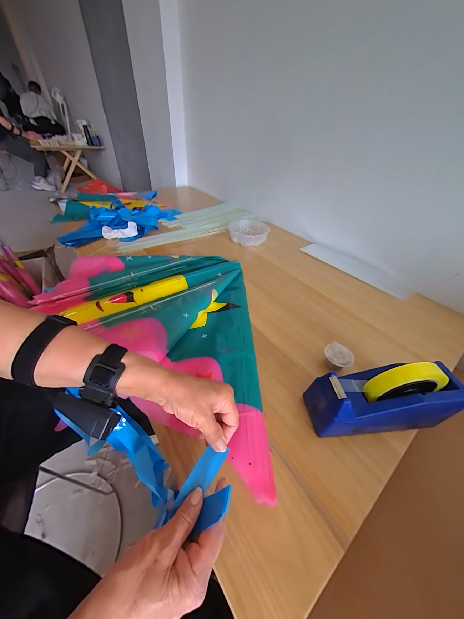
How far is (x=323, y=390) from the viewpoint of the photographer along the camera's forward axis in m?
0.30

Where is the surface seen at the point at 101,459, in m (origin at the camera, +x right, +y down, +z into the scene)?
(-0.439, 0.508, 0.706)

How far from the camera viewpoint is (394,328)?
51.3cm

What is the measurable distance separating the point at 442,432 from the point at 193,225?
98.7 centimetres

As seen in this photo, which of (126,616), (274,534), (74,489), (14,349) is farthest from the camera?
(74,489)

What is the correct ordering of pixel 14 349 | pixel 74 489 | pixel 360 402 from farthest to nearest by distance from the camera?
pixel 74 489 > pixel 360 402 > pixel 14 349

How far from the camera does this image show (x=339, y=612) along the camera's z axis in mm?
246

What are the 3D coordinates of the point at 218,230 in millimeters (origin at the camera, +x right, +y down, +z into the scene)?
(-56, -338, 899)

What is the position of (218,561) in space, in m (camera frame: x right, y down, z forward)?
(-0.015, 0.276, 0.229)

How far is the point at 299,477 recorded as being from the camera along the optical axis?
0.29 m

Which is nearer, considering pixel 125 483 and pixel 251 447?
pixel 251 447

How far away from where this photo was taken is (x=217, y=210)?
1090 millimetres

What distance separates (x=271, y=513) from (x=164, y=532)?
0.456 ft

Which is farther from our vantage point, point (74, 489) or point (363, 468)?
point (74, 489)

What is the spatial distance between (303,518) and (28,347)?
1.228 feet

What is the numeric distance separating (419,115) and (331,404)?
55.6 cm

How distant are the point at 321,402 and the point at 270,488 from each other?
129 mm

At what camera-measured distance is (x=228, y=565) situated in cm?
22.6

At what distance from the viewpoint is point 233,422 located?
0.27 m

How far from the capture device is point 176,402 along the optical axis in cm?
23.7

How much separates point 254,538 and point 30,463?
353 mm

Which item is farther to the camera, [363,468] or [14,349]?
[363,468]

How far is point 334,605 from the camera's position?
251 mm
